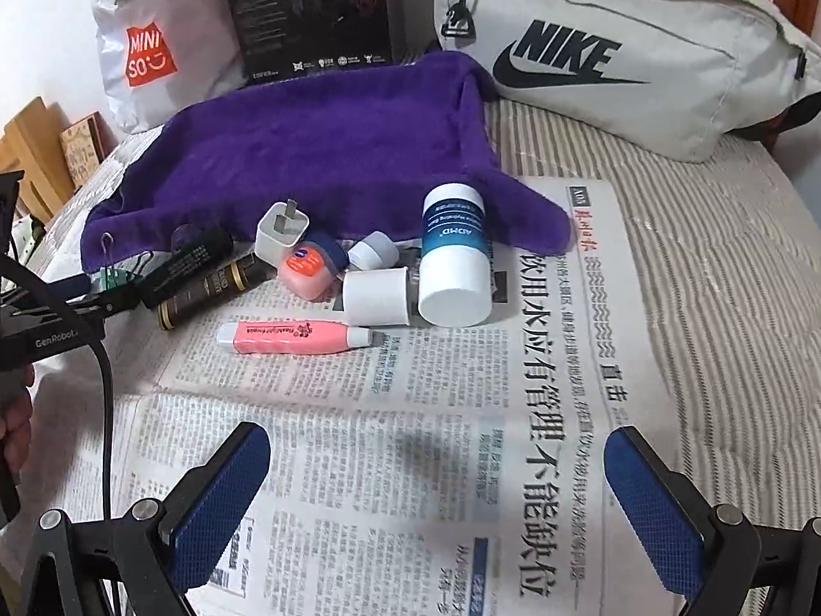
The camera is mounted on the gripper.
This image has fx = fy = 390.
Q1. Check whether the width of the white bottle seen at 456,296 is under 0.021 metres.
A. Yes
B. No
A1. B. No

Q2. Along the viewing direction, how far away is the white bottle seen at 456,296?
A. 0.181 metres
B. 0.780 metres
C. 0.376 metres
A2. A. 0.181 metres

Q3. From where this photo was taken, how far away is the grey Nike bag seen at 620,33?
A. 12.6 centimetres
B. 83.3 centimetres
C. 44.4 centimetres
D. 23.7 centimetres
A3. D. 23.7 centimetres

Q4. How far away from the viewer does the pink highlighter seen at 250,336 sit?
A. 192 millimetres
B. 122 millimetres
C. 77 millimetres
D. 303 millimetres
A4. A. 192 millimetres

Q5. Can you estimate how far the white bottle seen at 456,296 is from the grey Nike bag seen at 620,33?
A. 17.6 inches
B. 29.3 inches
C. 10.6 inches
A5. C. 10.6 inches

